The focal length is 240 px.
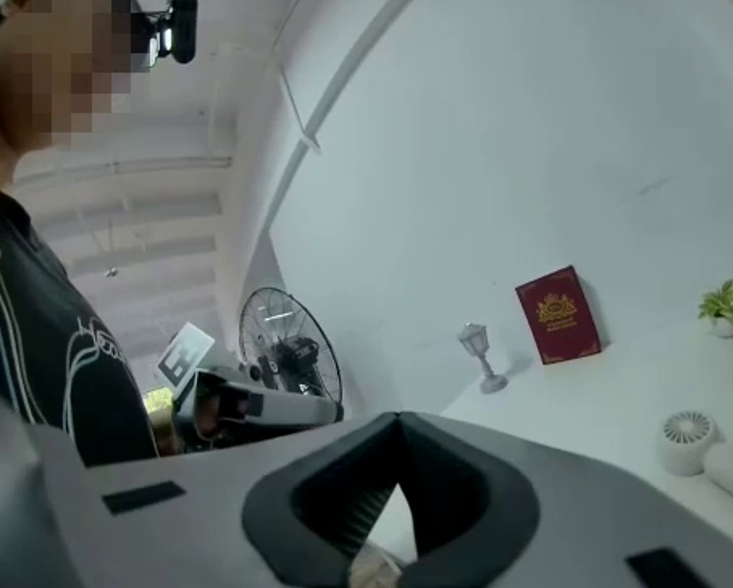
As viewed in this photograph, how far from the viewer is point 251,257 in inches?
91.26

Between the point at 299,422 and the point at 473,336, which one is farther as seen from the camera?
the point at 473,336

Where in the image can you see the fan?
[686, 441]

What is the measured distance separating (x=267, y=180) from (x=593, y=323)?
1.97 metres

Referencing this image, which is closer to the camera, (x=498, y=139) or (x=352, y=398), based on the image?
(x=498, y=139)

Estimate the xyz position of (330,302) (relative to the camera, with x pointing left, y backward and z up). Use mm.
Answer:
(209, -1405, -51)

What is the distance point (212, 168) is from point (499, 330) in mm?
3293

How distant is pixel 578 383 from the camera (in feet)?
1.21

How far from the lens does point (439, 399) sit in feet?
2.97

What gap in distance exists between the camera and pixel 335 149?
108.5cm

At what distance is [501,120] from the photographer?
0.51 metres

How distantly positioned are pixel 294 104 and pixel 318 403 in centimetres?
160.3

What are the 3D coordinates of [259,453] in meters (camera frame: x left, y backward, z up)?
(0.039, -0.076, -0.055)

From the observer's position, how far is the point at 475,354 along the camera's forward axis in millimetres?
572

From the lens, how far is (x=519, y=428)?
36.0 centimetres

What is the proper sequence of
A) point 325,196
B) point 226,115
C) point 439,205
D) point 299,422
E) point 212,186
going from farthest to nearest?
point 212,186
point 226,115
point 325,196
point 439,205
point 299,422

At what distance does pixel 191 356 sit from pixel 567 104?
837mm

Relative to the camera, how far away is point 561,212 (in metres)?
0.46
